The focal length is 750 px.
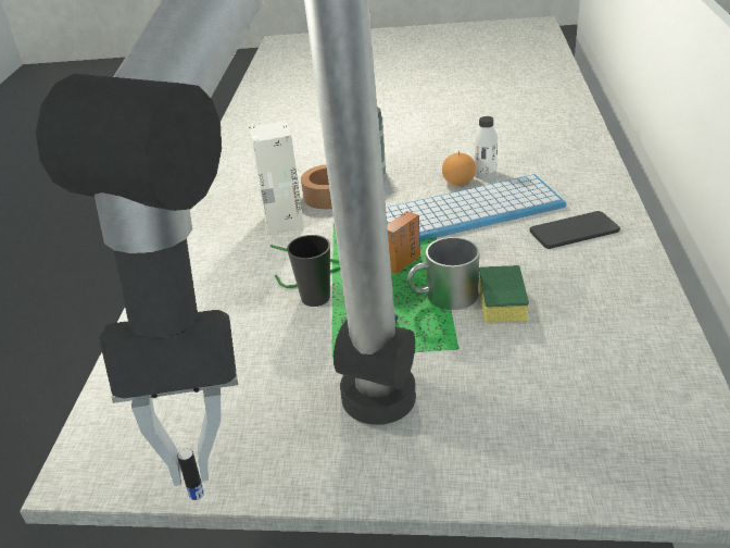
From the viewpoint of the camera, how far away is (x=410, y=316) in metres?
1.261

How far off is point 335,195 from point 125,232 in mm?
398

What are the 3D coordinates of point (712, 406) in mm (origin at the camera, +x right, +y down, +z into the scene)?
(479, 183, 1059)

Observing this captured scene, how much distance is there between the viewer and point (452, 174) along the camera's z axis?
61.93 inches

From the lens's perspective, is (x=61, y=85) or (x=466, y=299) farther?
(x=466, y=299)

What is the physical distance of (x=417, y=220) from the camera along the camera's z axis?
1.354 metres

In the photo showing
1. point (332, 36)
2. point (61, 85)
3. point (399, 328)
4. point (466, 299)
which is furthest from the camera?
point (466, 299)

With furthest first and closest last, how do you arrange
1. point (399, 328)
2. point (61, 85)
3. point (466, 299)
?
point (466, 299) > point (399, 328) > point (61, 85)

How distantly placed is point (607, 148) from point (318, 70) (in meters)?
1.094

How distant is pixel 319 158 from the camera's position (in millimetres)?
1768

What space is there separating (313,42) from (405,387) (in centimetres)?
52.0

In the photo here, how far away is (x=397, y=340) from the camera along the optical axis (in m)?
1.011

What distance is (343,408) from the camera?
109.9cm

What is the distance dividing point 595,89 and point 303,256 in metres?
1.334

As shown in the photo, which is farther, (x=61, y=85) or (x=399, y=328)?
(x=399, y=328)

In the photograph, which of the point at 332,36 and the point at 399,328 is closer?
the point at 332,36

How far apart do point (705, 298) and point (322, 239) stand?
2.320ft

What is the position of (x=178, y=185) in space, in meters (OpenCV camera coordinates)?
(-0.123, -0.058, 0.485)

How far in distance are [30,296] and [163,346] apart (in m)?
2.180

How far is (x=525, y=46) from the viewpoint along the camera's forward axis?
226.7 centimetres

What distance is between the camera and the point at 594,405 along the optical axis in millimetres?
1074

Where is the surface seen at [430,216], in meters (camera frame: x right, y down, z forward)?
(0.129, -0.113, 1.483)

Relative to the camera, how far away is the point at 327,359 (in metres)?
1.188
